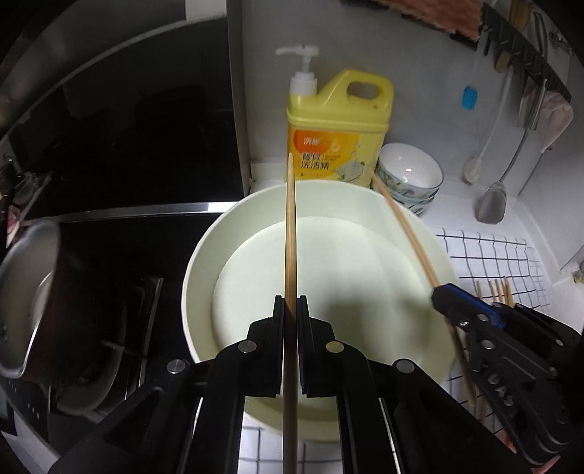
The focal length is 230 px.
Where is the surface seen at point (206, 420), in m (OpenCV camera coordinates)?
(-0.021, 0.045, 0.039)

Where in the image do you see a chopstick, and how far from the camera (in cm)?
[290, 234], 15.6 cm

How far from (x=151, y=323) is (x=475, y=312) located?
0.334 m

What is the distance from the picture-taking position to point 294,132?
0.886 feet

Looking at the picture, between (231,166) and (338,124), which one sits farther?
(231,166)

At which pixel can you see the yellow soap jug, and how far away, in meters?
(339,122), 0.256 meters

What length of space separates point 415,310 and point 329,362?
0.230 metres

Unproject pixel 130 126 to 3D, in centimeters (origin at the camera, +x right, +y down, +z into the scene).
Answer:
(-23.1, -16.2, 24.0)

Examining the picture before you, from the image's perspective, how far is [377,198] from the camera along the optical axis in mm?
286

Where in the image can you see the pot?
(22, 305)

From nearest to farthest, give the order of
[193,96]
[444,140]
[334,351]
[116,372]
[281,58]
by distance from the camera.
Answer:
[334,351] → [116,372] → [193,96] → [281,58] → [444,140]

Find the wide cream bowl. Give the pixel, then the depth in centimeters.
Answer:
[432,242], 24.6 centimeters

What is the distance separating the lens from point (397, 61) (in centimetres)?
24.6

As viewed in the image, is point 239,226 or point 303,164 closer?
point 239,226

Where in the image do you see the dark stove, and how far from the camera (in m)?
(115, 256), 0.303 m

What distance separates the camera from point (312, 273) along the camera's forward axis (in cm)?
27.2

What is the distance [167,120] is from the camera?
0.806 feet

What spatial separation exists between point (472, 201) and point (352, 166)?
38.0cm

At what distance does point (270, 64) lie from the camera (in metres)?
0.267

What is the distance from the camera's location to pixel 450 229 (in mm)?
369

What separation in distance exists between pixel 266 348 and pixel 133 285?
0.298 meters

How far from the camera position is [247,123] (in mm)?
344
